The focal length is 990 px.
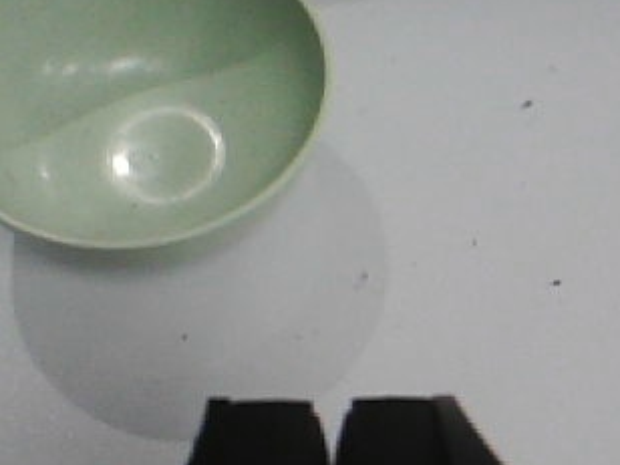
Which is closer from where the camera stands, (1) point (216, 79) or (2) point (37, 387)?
(2) point (37, 387)

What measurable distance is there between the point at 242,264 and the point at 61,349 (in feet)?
0.23

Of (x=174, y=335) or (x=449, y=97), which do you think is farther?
(x=449, y=97)

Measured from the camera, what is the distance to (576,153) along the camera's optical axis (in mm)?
387

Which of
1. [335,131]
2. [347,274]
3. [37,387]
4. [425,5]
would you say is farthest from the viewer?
[425,5]

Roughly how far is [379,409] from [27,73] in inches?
12.23

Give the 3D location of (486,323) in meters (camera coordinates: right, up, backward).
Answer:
(0.063, -0.032, -0.352)

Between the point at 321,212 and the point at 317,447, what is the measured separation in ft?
0.88

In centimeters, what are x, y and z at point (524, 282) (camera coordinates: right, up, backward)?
(7.8, -1.8, -36.0)

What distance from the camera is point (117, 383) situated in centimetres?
34.0

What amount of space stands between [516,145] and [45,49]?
189 millimetres

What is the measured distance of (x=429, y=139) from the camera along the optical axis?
15.31 inches

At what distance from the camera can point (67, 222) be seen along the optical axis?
0.37 meters

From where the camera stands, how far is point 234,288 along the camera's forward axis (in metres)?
0.36

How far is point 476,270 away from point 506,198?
0.03 metres

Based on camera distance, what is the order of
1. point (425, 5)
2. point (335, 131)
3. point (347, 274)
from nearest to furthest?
point (347, 274) < point (335, 131) < point (425, 5)

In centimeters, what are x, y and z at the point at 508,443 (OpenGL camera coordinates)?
(6.6, -7.0, -33.2)

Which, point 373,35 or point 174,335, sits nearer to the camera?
point 174,335

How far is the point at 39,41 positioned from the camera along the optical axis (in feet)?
1.26

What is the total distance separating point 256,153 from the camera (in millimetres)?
377

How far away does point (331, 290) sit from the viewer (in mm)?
358

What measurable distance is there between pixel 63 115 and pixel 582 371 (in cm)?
21.9

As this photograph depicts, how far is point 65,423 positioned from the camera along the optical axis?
33.3 cm
